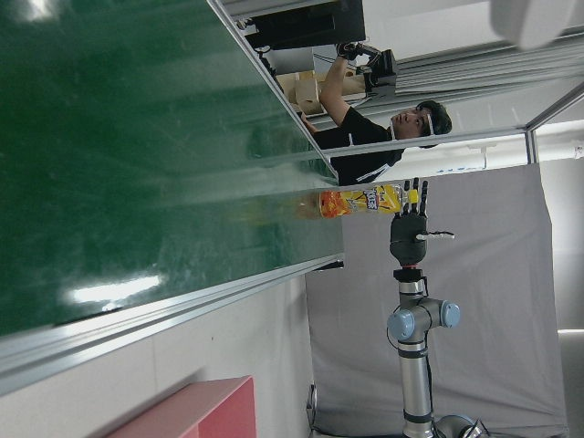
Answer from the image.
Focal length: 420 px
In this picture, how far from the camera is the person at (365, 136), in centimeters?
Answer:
189.1 centimeters
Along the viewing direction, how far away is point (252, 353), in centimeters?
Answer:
102.1 centimeters
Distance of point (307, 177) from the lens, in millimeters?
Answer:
865 millimeters
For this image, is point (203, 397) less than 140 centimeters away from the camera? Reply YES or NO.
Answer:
YES
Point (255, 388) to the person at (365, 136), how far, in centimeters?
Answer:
123.8 centimeters
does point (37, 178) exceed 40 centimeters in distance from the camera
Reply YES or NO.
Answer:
NO
